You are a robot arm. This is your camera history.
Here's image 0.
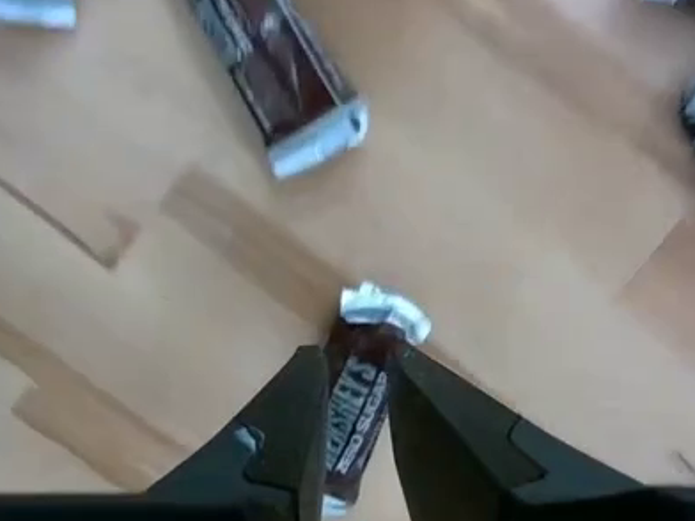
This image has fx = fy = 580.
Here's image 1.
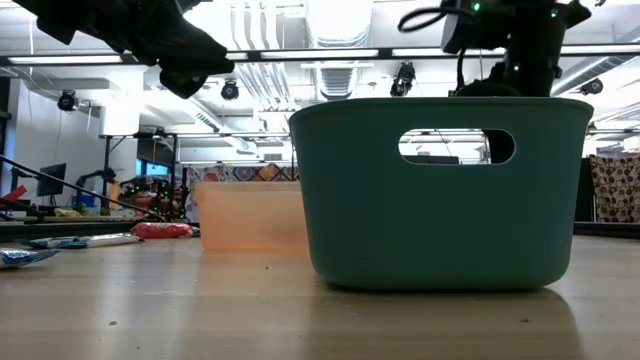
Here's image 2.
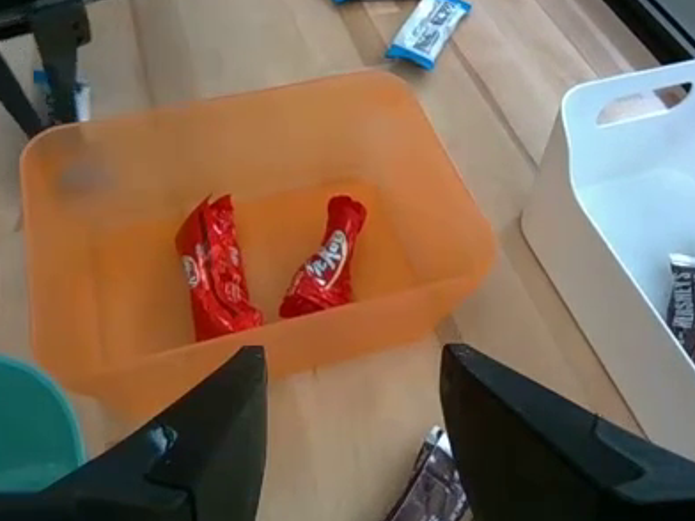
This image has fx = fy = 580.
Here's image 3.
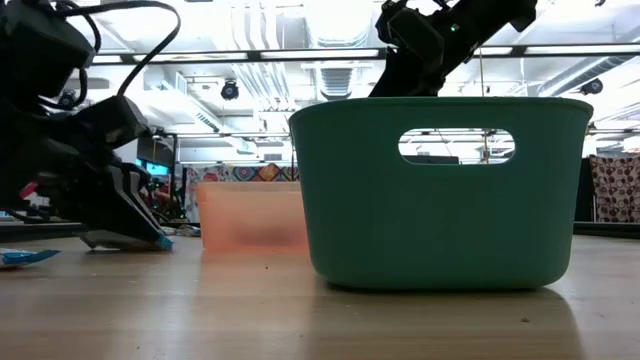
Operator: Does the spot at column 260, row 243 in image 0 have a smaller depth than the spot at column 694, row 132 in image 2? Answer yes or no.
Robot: yes
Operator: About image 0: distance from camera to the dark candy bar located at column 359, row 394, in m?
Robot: around 0.167m
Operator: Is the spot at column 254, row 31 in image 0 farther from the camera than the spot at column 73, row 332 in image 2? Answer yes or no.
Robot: no
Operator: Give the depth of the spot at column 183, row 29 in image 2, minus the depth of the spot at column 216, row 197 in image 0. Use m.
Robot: 0.226m
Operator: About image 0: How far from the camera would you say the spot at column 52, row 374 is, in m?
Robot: around 0.178m
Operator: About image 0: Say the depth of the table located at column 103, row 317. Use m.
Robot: around 0.177m
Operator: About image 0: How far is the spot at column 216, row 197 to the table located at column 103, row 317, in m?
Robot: around 0.053m
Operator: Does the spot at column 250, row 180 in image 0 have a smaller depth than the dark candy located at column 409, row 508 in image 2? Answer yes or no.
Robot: yes
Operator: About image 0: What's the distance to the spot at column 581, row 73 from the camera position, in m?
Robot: around 0.177m
